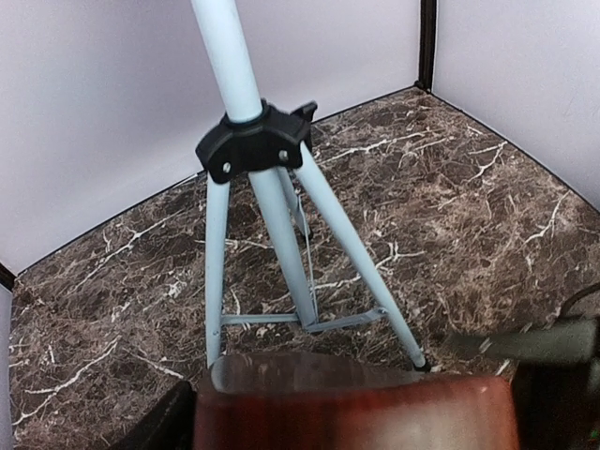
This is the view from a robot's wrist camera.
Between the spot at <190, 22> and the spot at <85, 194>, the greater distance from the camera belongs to the spot at <85, 194>.
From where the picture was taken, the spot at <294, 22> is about 550 mm away.
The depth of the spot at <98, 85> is 460 mm.
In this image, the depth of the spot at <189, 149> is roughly 631 mm.
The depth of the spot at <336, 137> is 649 mm.
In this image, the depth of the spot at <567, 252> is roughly 383 mm.
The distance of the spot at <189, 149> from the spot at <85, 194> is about 242 mm.
